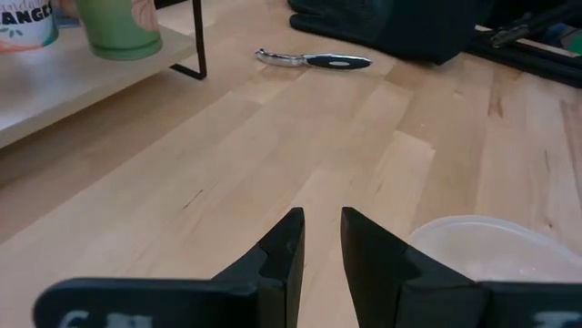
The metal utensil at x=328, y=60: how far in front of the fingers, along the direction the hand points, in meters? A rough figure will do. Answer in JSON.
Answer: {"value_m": 0.33}
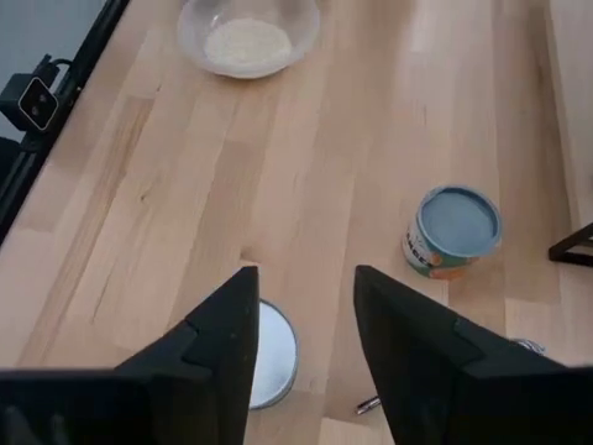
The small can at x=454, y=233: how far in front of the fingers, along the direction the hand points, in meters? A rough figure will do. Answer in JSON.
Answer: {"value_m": 0.20}
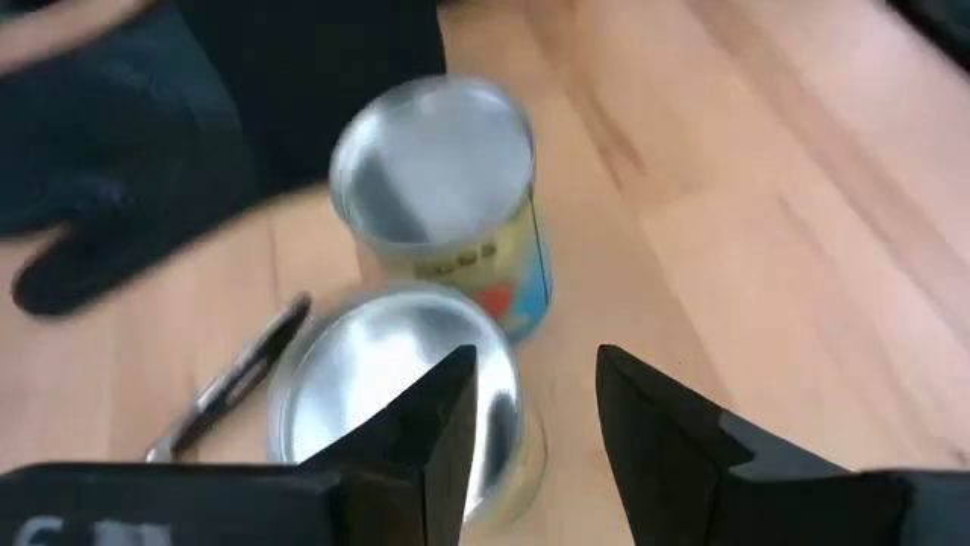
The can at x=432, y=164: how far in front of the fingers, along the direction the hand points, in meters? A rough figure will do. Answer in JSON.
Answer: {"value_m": 0.07}
